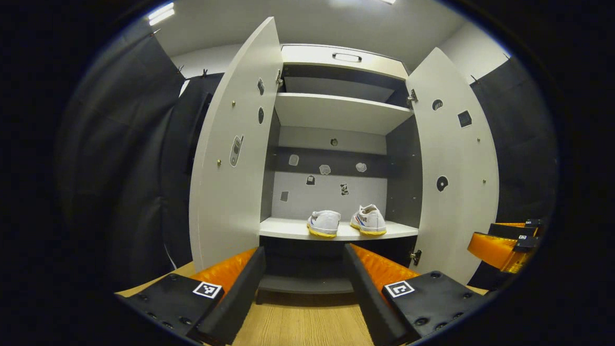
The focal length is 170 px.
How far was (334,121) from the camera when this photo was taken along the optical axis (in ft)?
2.015

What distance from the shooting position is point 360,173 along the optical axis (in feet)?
2.210

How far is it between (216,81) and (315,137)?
974 mm

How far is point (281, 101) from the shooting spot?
0.490 m

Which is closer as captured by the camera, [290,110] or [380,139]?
[290,110]

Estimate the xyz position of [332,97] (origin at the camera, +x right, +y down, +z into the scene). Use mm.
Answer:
(78, -260, 462)

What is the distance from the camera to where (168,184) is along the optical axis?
0.727 m

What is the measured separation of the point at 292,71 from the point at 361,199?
25.39 inches

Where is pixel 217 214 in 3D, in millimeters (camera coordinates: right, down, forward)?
(-114, 60, 186)

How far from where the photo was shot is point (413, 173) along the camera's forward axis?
47.1 centimetres

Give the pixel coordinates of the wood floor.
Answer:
[304, 331]

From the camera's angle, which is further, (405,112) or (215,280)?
(405,112)

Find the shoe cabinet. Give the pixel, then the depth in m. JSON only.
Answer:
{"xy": [344, 58], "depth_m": 0.477}

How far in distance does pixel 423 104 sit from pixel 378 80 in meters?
0.225

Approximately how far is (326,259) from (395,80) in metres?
0.882

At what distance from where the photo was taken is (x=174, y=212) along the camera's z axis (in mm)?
744

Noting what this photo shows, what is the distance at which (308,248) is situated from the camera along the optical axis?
65.8 cm

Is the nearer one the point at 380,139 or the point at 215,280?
the point at 215,280

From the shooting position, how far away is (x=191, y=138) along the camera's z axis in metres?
0.858
